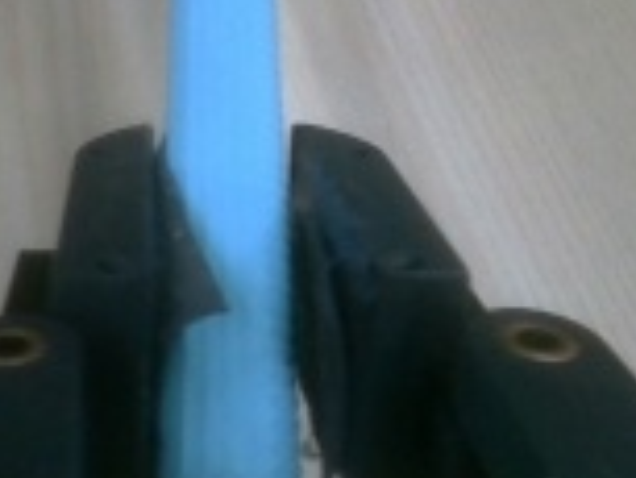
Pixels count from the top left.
Prompt: Which is the more distant of point [126, 64] and point [160, 471]?
Response: point [126, 64]

Prompt: Say which is nearer to the lens: point [438, 409] or point [567, 139].
Response: point [438, 409]

Prompt: How far off is point [367, 392] from whoever took this picture? Answer in inches.
Response: 2.8

